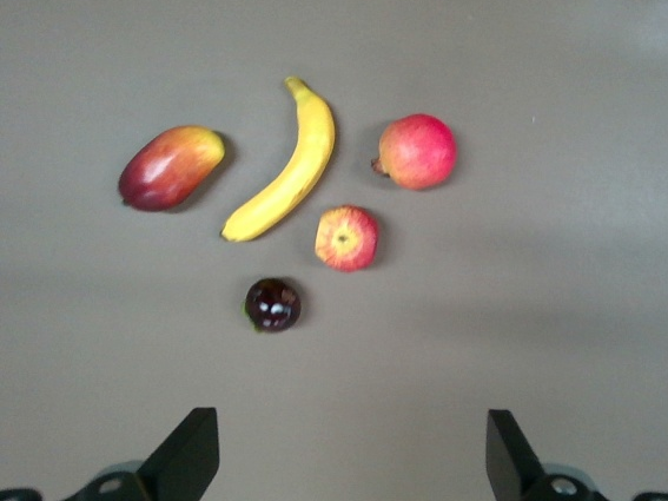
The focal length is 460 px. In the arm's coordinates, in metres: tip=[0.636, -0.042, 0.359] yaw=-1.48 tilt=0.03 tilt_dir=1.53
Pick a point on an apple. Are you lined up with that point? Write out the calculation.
Apple: pixel (346, 231)
Going straight down, the gripper lands at: (380, 287)
Error right in the picture ≈ -0.031 m
Error up in the picture ≈ 0.067 m
Picture right, in the arm's axes = (cos(yaw), sin(yaw)) = (cos(-1.48), sin(-1.48)) = (0.091, -0.996)
Picture up, in the arm's axes = (-sin(yaw), cos(yaw)) = (0.996, 0.091)
Move = error right × picture right + error up × picture up = -0.031 × (0.091, -0.996) + 0.067 × (0.996, 0.091) = (0.064, 0.037) m
Goal = tip + move = (0.636, -0.042) + (0.064, 0.037) = (0.700, -0.005) m
Length of the move = √(0.064² + 0.037²) = 0.074 m
Lined up (within 0.02 m)? 0.074 ≥ 0.02, so no
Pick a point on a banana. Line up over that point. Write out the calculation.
Banana: pixel (265, 209)
Going straight down, the gripper lands at: (380, 287)
Error right in the picture ≈ -0.119 m
Error up in the picture ≈ 0.091 m
Picture right, in the arm's axes = (cos(yaw), sin(yaw)) = (cos(-1.48), sin(-1.48)) = (0.091, -0.996)
Picture up, in the arm's axes = (-sin(yaw), cos(yaw)) = (0.996, 0.091)
Move = error right × picture right + error up × picture up = -0.119 × (0.091, -0.996) + 0.091 × (0.996, 0.091) = (0.080, 0.127) m
Goal = tip + move = (0.636, -0.042) + (0.080, 0.127) = (0.716, 0.085) m
Length of the move = √(0.080² + 0.127²) = 0.150 m
Already lined up (within 0.02 m)? 0.150 ≥ 0.02, so no
